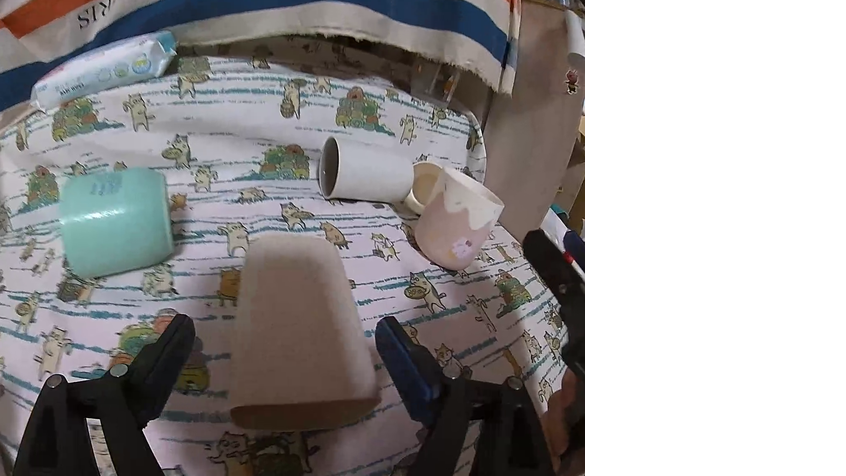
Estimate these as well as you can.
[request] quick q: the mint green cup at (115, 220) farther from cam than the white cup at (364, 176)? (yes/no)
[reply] No
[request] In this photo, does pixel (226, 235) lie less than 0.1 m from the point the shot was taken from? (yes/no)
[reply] No
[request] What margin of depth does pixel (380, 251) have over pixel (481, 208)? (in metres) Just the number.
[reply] 0.066
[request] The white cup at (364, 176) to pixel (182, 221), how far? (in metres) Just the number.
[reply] 0.216
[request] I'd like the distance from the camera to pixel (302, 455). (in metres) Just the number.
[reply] 0.109
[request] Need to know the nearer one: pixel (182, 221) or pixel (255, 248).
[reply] pixel (255, 248)
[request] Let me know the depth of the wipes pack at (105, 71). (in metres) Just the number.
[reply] 0.198
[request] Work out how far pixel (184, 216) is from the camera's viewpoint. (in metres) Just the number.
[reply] 0.270
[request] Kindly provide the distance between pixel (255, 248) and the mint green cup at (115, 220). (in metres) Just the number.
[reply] 0.108
